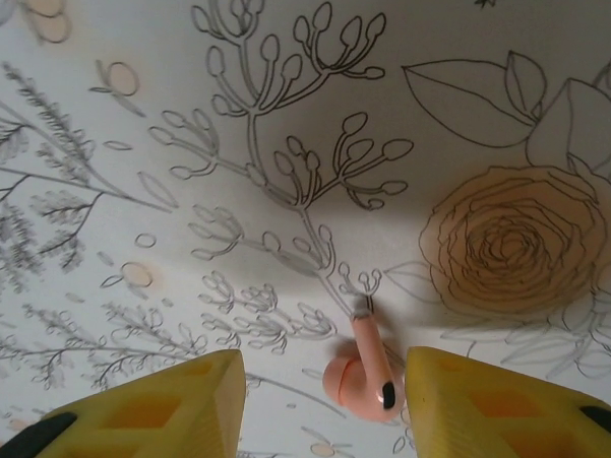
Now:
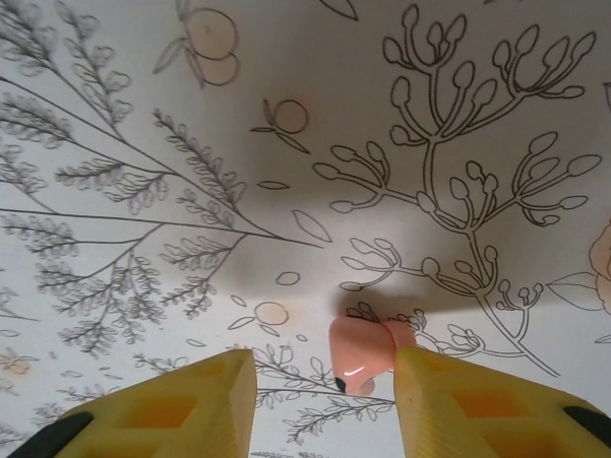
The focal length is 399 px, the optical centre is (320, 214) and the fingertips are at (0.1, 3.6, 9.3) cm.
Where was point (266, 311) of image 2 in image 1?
[131, 272]
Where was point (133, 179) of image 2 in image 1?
out of view
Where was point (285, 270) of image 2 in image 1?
[141, 232]
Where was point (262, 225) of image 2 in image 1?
[115, 185]
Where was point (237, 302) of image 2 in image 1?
[104, 260]
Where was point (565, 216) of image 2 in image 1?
[389, 201]
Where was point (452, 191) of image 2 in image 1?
[278, 165]
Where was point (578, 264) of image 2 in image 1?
[411, 253]
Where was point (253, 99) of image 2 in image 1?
[87, 58]
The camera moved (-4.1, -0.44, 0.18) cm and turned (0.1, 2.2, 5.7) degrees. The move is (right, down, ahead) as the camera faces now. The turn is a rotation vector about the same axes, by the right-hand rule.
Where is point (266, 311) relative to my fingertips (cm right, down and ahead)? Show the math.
Match in image 1: (131, 272)
Lens distortion: small
With the camera's turn undone = (131, 272) rotated by (-0.1, -2.2, -5.7) degrees = (119, 293)
Parallax in x = 119 - 266 = -147 px
Pixels from centre = 119 - 320 = -201 px
Depth = (focal length * move right - pixels from centre * move ahead) / parallax = (399 * (-4.1) - (-201) * 0.18) / (-147) = (-1635.9 - (-36.18)) / (-147) = -1599.72 / (-147) = 10.9 cm
Right of the camera = (x - centre x) * depth / focal length = (266 - 320) * 10.9 / 399 = -1.5 cm
Down from the camera = (y - centre y) * depth / focal length = (311 - 214) * 10.9 / 399 = 2.6 cm
From the fingertips = (right, down, depth) - fingertips = (-1.5, 2.6, 10.9) - (0.1, 3.6, 9.3) = (-1.6, -1.0, 1.6) cm
Would the fingertips close on that exact spot? no
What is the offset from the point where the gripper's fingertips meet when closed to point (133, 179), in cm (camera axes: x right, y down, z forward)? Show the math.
Match in image 1: out of view, so can't triangulate
Depth by eye: about 8.9 cm
Right of the camera = (x - centre x) * depth / focal length = (133 - 320) * 8.9 / 399 = -4.2 cm
Down from the camera = (y - centre y) * depth / focal length = (179 - 214) * 8.9 / 399 = -0.8 cm
From the fingertips = (right, down, depth) - fingertips = (-4.2, -0.8, 8.9) - (0.1, 3.6, 9.3) = (-4.3, -4.4, -0.4) cm
Would the fingertips close on that exact spot? no
